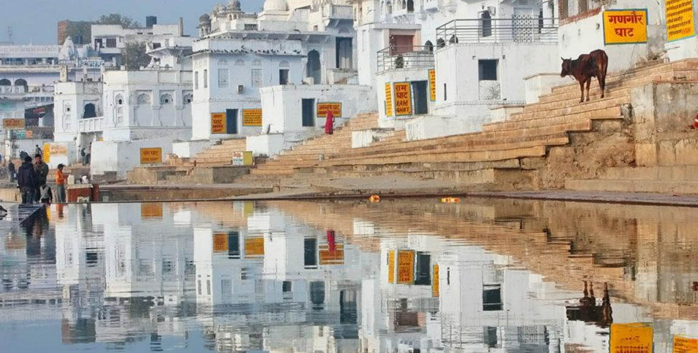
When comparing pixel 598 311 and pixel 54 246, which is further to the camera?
pixel 54 246

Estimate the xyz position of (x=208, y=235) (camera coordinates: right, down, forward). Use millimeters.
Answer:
(-1722, 719, 16391)

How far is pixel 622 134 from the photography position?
24.3 m

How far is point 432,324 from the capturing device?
7770mm

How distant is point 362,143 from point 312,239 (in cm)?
3074

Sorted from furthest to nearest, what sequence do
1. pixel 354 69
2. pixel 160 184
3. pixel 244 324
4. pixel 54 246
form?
pixel 354 69, pixel 160 184, pixel 54 246, pixel 244 324

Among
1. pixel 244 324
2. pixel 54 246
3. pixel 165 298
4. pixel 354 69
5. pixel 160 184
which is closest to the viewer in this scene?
pixel 244 324

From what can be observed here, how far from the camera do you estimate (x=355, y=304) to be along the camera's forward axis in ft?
28.9

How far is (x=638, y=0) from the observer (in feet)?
110

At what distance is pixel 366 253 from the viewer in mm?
12898

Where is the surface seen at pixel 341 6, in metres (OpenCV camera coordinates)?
(-0.39, -8.45, 66.19)

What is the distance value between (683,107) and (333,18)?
44393mm

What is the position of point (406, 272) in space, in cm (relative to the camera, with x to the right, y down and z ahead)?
(47, 79, 1091)

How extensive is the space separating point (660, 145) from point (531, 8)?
73.2 ft

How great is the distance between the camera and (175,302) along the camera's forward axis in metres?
9.12

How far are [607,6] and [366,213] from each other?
14.8 metres

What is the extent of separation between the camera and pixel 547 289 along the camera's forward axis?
928 centimetres

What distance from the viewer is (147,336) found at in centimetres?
743

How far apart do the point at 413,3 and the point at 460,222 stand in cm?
4008

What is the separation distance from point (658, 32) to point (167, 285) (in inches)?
972

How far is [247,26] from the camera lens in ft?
208

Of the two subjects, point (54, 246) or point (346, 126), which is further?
point (346, 126)

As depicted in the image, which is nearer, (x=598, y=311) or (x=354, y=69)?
(x=598, y=311)
